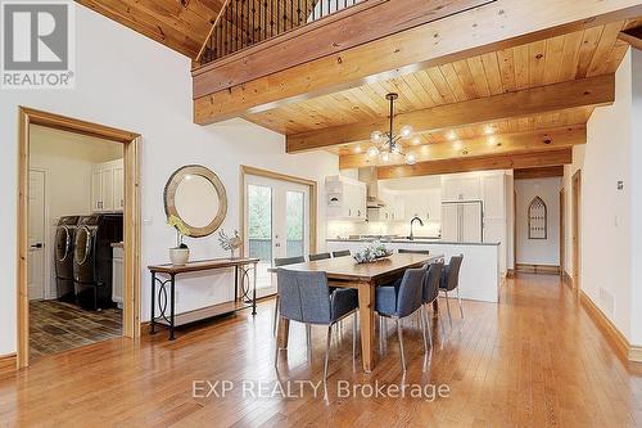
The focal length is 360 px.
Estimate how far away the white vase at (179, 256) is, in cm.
386.7
